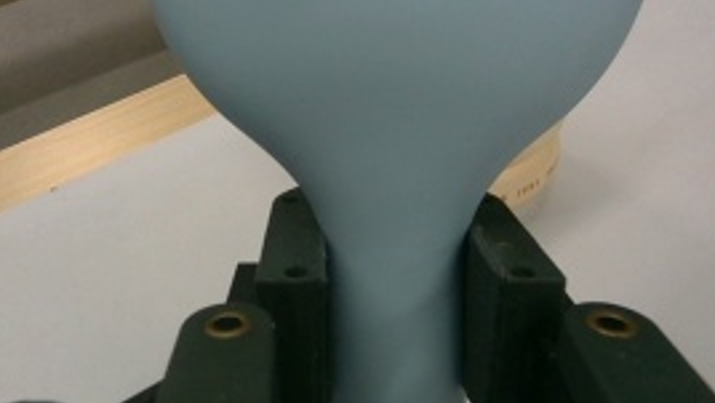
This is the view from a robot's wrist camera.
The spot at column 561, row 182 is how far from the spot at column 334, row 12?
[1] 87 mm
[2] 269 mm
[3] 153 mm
2
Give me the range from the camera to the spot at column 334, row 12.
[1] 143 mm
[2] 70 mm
2
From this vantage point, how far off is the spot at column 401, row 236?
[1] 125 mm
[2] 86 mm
2
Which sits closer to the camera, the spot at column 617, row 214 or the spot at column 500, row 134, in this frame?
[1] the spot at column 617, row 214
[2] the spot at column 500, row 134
2
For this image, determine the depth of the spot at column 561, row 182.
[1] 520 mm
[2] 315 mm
2
